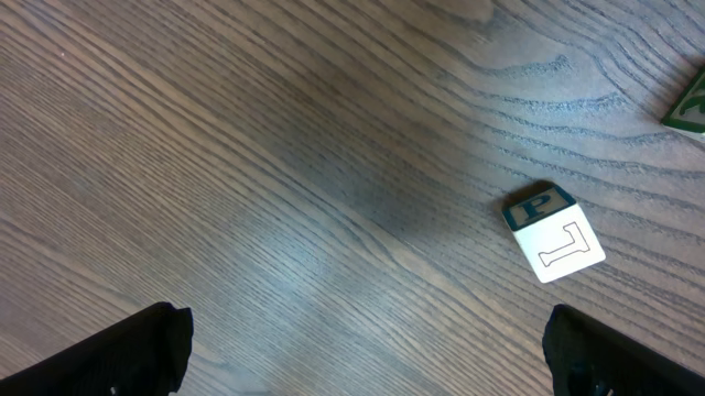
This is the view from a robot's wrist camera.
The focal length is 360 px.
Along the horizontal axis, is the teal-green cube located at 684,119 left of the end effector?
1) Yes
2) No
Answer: 2
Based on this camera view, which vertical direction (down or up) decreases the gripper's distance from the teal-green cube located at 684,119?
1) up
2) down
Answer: 1
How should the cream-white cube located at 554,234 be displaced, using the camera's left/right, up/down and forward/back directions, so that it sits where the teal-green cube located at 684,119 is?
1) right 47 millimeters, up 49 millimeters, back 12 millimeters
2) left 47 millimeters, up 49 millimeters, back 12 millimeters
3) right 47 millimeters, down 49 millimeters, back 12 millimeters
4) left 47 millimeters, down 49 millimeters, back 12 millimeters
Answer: 1
